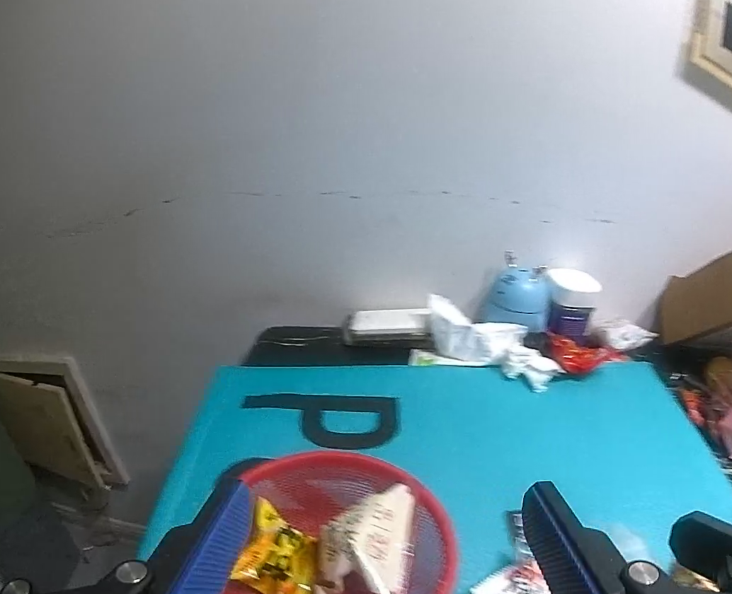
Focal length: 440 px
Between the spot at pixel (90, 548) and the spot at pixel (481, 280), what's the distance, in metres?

about 1.33m

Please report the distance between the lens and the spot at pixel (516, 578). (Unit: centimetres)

about 24cm

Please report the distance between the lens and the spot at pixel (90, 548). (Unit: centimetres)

about 97cm

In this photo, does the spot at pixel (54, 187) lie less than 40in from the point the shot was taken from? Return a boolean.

true

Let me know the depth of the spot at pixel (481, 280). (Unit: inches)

about 24in

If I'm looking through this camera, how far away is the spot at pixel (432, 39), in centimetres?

about 47cm

